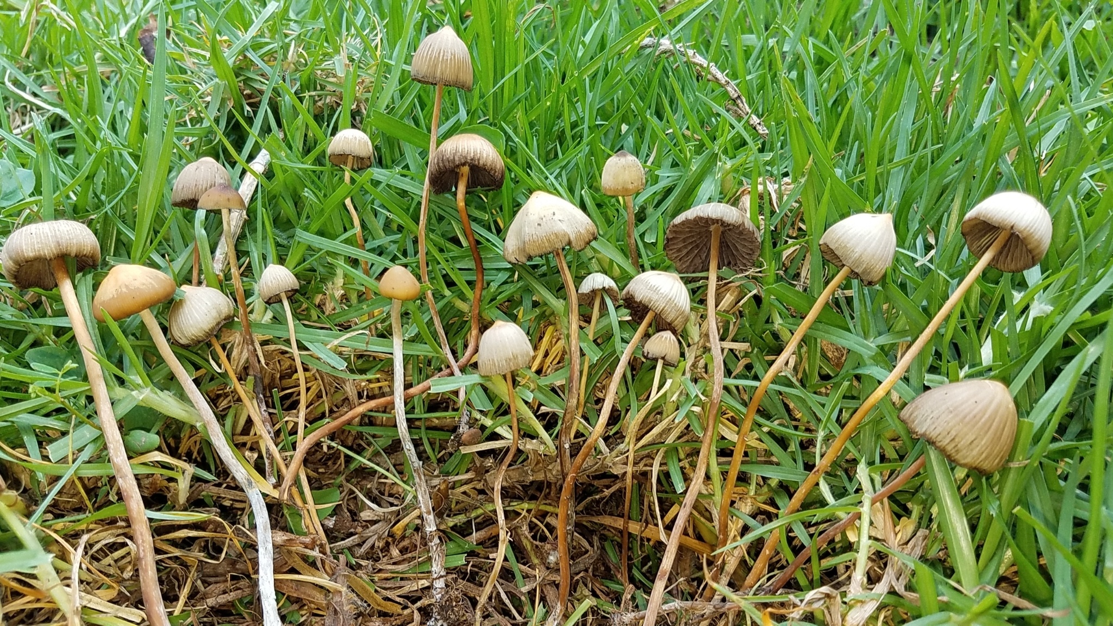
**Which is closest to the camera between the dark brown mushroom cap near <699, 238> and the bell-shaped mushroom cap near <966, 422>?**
The bell-shaped mushroom cap.

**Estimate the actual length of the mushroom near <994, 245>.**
About 7.9 centimetres.

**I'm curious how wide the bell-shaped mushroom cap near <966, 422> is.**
About 1.6 centimetres.

